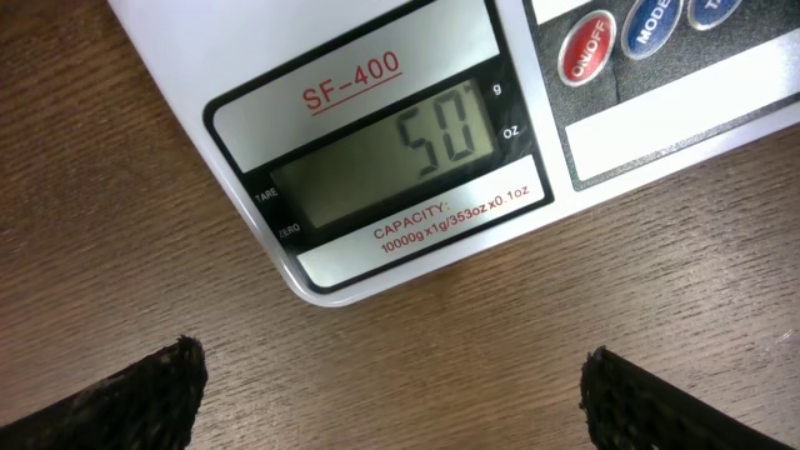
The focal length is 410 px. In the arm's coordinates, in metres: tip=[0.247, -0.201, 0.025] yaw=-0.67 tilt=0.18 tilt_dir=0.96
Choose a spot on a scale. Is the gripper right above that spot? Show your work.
Scale: at (409, 126)
Where the gripper would land: (399, 301)
Offset right in the picture: about 0.003 m
Offset up in the picture: about 0.054 m
Picture right, in the arm's axes = (cos(yaw), sin(yaw)) = (cos(-0.67), sin(-0.67)) = (0.784, -0.621)
Picture up, in the arm's axes = (-sin(yaw), cos(yaw)) = (0.621, 0.784)
Move = offset right * picture right + offset up * picture up = 0.003 * (0.784, -0.621) + 0.054 * (0.621, 0.784) = (0.036, 0.040) m
New position = tip + move = (0.247, -0.201) + (0.036, 0.040) = (0.283, -0.161) m
Length of the move = sqrt(0.036^2 + 0.040^2) = 0.054 m
Lined up (within 0.02 m)? 0.054 >= 0.02, so no
